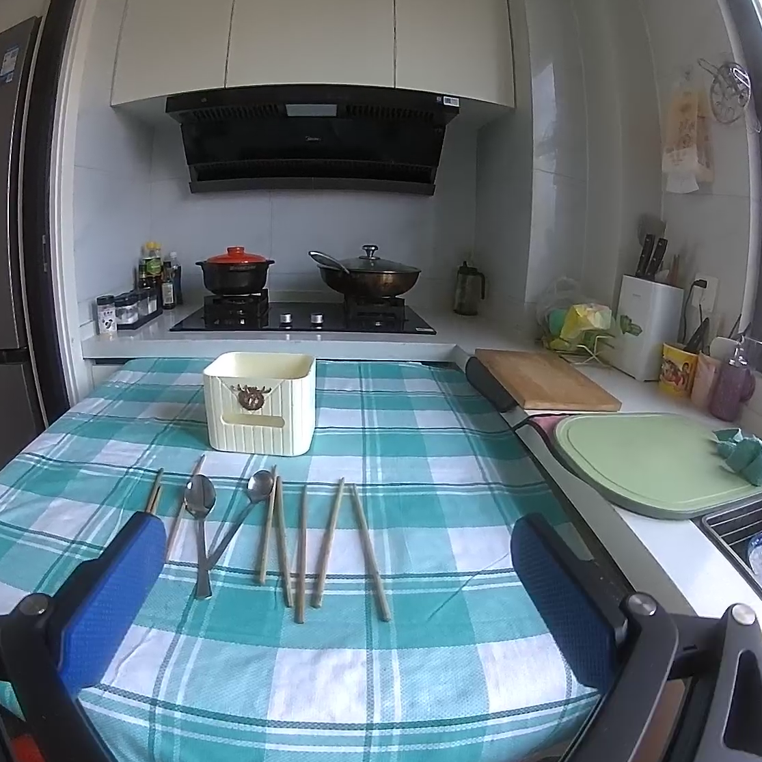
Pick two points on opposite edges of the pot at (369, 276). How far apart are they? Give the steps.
Physical size ≈ 30.5 cm
Opposite edges: (320, 271), (419, 271)
Size in pixels = 419 - 320 = 99 px
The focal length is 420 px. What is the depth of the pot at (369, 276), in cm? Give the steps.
Distance from the camera = focal length × physical size / size in pixels = 420 × 30.5 / 99 = 129.4 cm
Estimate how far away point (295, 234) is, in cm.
150.3
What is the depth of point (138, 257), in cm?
137.6
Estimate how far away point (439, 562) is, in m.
0.43
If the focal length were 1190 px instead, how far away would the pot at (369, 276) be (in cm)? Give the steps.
Distance from the camera = focal length × physical size / size in pixels = 1190 × 30.5 / 99 = 366.6 cm
